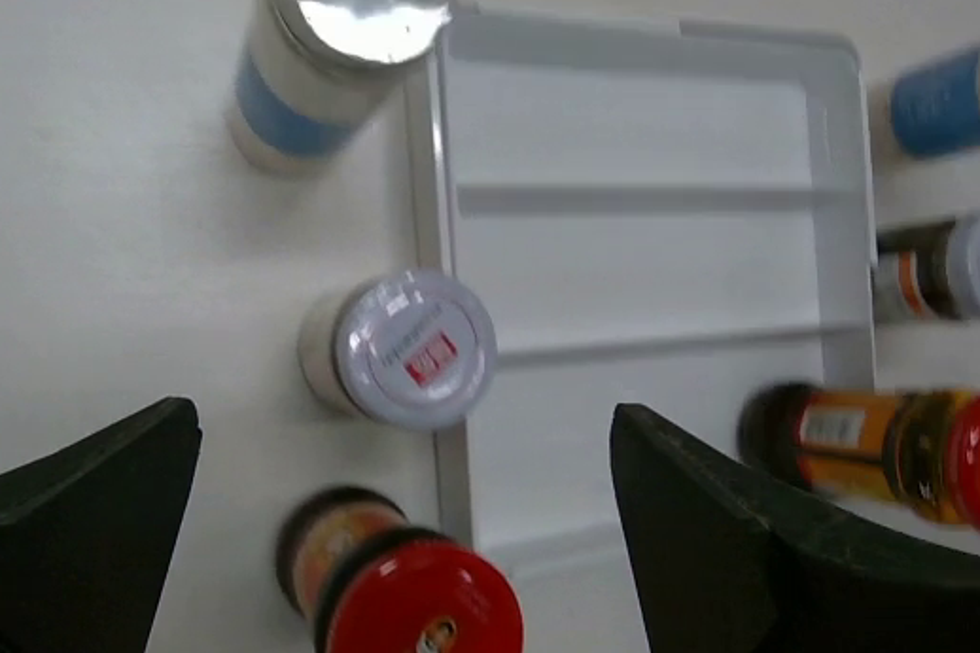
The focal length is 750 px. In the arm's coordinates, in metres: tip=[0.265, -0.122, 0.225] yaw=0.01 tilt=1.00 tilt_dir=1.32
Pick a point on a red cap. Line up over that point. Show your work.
Red cap: pixel (426, 640)
Where the gripper would land: (248, 396)
Gap right in the image ≈ 0.039 m
Gap up in the image ≈ -0.075 m
Image right, in the arm's axes = (cos(yaw), sin(yaw)) = (cos(0.01), sin(0.01)) = (1.000, 0.010)
Image up, in the arm's axes = (-sin(yaw), cos(yaw)) = (-0.010, 1.000)
Move = gap right × image right + gap up × image up = 0.039 × (1.000, 0.010) + (-0.075) × (-0.010, 1.000) = (0.040, -0.075) m
Target = tip + move = (0.265, -0.122) + (0.040, -0.075) = (0.305, -0.197) m
Length of the move = √(0.040² + (-0.075)²) = 0.085 m
Lined up to begin with (within 0.02 m)? 0.085 ≥ 0.02, so no
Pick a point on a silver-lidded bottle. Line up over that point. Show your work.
Silver-lidded bottle: pixel (354, 4)
Where the gripper would land: (248, 396)
Gap right in the image ≈ 0.007 m
Gap up in the image ≈ 0.118 m
Image right, in the arm's axes = (cos(yaw), sin(yaw)) = (cos(0.01), sin(0.01)) = (1.000, 0.010)
Image up, in the arm's axes = (-sin(yaw), cos(yaw)) = (-0.010, 1.000)
Move = gap right × image right + gap up × image up = 0.007 × (1.000, 0.010) + 0.118 × (-0.010, 1.000) = (0.006, 0.118) m
Target = tip + move = (0.265, -0.122) + (0.006, 0.118) = (0.271, -0.004) m
Length of the move = √(0.006² + 0.118²) = 0.118 m
Lined up to begin with (within 0.02 m)? 0.118 ≥ 0.02, so no
